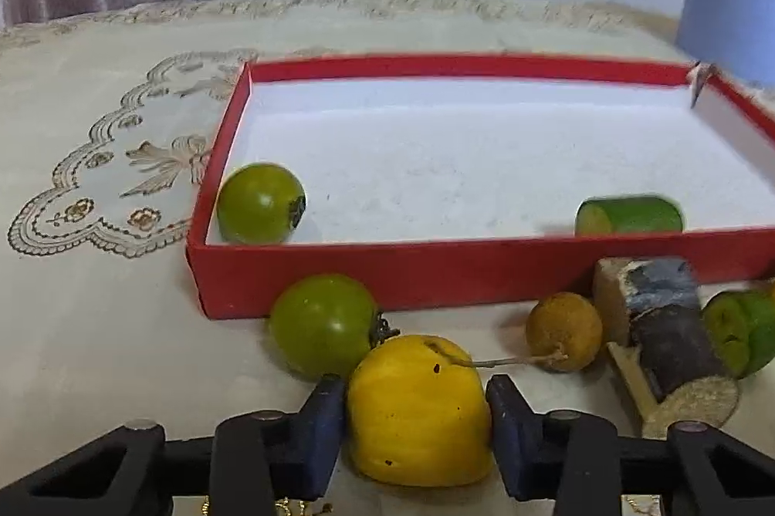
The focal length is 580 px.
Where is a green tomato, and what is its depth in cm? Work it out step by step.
Pixel: (259, 204)
Edge pixels: (216, 204), (305, 204)
Apparent size = 305 - 216 = 89 px
Actual size: about 3.6 cm
Distance from the camera = focal length * actual size / apparent size = 580 * 3.6 / 89 = 23.5 cm
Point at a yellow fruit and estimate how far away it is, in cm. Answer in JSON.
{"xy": [418, 413], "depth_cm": 13.2}
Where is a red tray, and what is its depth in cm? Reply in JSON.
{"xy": [568, 99], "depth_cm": 36.9}
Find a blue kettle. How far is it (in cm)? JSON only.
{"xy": [757, 5], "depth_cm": 44.8}
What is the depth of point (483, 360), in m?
0.194
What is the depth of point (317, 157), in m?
0.300
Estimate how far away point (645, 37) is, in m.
0.556
